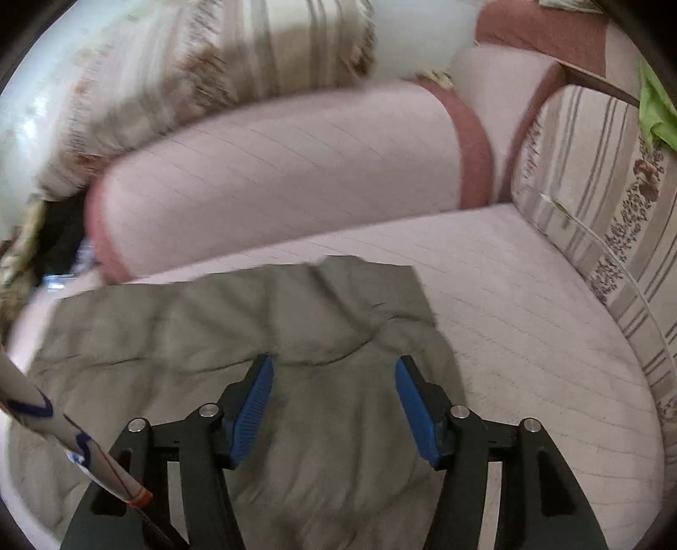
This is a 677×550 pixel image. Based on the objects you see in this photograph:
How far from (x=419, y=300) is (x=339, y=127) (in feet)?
0.936

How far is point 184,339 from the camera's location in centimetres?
16.1

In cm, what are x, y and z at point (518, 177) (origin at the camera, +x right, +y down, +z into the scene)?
(36.0, -22.5, 37.9)

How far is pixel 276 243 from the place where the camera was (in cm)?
39.4

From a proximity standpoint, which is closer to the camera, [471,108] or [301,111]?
[301,111]

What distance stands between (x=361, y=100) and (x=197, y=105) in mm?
260

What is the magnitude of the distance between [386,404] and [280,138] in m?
0.351

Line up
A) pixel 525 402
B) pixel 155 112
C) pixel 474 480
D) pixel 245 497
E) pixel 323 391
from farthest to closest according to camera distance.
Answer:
pixel 155 112 > pixel 525 402 > pixel 323 391 > pixel 245 497 > pixel 474 480

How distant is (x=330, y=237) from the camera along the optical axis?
392mm

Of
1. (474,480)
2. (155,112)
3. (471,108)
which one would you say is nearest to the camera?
(474,480)

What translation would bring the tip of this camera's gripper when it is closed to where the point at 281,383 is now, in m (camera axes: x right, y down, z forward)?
(-0.034, 0.020, 0.022)

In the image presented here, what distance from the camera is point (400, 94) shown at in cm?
34.0

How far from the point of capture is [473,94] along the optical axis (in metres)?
0.389

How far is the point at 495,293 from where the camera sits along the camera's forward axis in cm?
28.9

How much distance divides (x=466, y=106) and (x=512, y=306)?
0.406 m

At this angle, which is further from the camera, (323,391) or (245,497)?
(323,391)

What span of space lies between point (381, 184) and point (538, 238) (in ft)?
1.004

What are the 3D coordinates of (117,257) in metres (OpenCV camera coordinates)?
(-0.384, -0.060, 0.338)

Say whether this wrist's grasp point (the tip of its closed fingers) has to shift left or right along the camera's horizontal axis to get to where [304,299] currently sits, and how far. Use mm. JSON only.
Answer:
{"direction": "left", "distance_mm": 23}

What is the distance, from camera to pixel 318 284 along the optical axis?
0.640ft

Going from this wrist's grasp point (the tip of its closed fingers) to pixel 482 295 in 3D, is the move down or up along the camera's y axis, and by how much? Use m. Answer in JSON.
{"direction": "up", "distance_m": 0.031}

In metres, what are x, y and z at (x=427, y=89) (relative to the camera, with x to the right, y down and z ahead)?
(0.175, -0.382, 0.359)

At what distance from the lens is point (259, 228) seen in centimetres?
37.2

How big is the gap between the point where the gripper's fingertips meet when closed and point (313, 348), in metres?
0.041

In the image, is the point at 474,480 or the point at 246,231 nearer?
the point at 474,480

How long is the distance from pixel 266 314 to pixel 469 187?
1.385 feet

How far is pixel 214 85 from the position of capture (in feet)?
0.867
